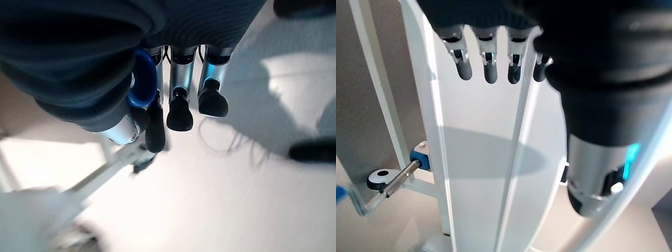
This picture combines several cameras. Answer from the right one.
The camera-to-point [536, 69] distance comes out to 6.4 inches.
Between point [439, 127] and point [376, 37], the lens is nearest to point [439, 127].
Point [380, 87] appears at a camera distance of 18.2 inches.
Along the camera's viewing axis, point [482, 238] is 15.5 inches out.
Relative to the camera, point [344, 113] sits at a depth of 19.6 inches.
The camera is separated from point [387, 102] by 19.0 inches.
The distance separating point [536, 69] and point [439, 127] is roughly 7.4 inches.
